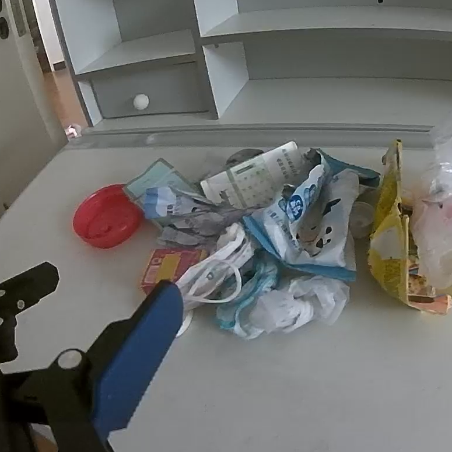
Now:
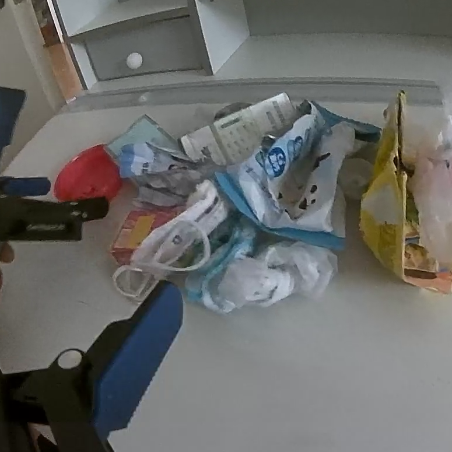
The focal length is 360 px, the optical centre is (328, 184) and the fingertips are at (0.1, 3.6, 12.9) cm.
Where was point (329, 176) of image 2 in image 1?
[341, 219]
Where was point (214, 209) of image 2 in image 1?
[243, 248]
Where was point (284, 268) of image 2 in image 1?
[305, 298]
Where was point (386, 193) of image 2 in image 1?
[391, 233]
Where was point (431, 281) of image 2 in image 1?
[429, 304]
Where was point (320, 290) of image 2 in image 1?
[335, 317]
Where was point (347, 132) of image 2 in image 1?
[352, 178]
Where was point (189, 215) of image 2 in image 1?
[221, 255]
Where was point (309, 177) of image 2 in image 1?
[322, 220]
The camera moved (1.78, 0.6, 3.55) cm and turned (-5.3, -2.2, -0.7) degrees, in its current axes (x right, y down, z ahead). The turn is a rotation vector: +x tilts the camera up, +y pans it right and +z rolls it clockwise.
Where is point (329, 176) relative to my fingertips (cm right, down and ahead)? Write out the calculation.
In image 1: (341, 219)
Lens distortion: small
Without the rotation = (341, 219) rotated by (5.3, 2.2, 0.7) degrees = (355, 186)
Parallax in x = 355 − 329 = 26 px
Pixels from centre = 355 − 328 = 27 px
Depth = (focal length × move right − pixels from centre × move ahead) / parallax = (360 × 1.78 − 27 × 3.55) / 26 = (640.8 − 95.85) / 26 = 544.95 / 26 = 21.0 cm
Right of the camera = (x − centre x) × depth / focal length = (329 − 328) × 21.0 / 360 = 0.1 cm
Down from the camera = (y − centre y) × depth / focal length = (176 − 184) × 21.0 / 360 = -0.5 cm
Offset = (right, down, depth) − fingertips = (0.1, -0.5, 21.0) − (0.1, 3.6, 12.9) = (0.0, -4.1, 8.1) cm
Between the fingers? no
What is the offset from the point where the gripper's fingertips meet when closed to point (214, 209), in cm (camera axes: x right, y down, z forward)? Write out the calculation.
In image 1: (243, 248)
Lens distortion: small
Without the rotation = (243, 248) rotated by (5.3, 2.2, 0.7) degrees = (258, 213)
Parallax in x = 258 − 214 = 44 px
Pixels from centre = 258 − 328 = -70 px
Depth = (focal length × move right − pixels from centre × move ahead) / parallax = (360 × 1.78 − (-70) × 3.55) / 44 = (640.8 − (-248.5)) / 44 = 889.3 / 44 = 20.2 cm
Right of the camera ≈ -6.6 cm
Down from the camera ≈ 1.4 cm
Offset = (right, down, depth) − fingertips = (-6.6, 1.4, 20.2) − (0.1, 3.6, 12.9) = (-6.7, -2.2, 7.3) cm
Between the fingers? no
